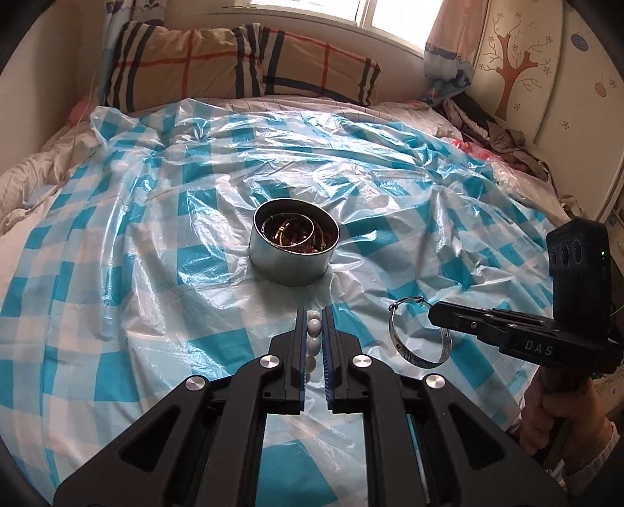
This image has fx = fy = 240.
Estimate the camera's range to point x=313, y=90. ~83.4 cm
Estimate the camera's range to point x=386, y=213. ~33.4 cm
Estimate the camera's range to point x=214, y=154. ~42.0 cm
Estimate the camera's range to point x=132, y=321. ~16.9 cm
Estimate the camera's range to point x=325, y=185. ~38.3 cm
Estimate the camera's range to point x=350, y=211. ~34.1 cm
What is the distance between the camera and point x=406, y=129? ~73.1 cm
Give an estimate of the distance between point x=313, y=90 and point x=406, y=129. ~41.9 cm
